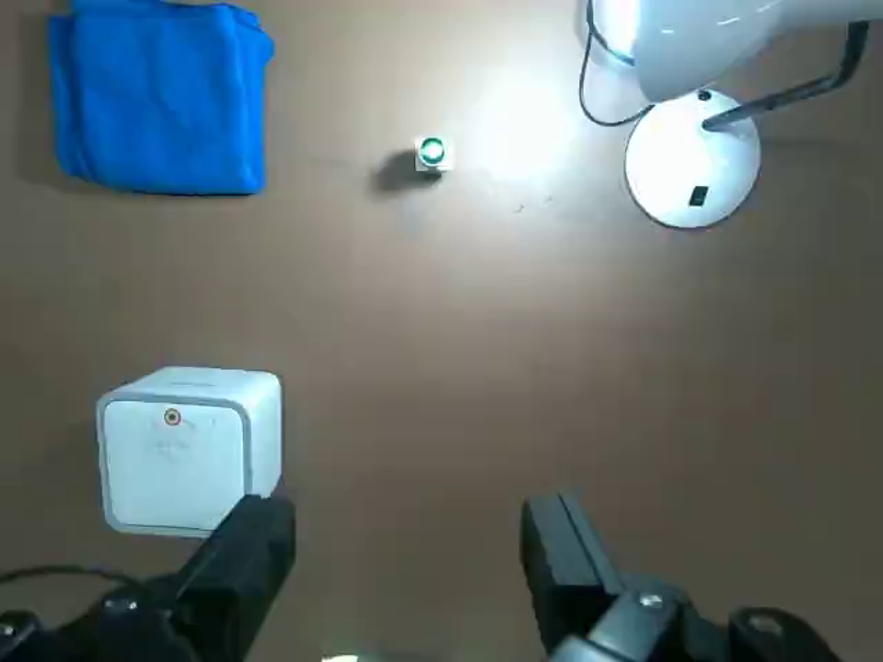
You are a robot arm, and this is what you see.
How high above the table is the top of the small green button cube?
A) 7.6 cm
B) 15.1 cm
A

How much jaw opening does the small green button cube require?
3.4 cm

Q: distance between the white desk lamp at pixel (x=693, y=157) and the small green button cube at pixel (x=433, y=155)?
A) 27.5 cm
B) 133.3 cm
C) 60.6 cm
A

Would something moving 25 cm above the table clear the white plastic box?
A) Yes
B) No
A

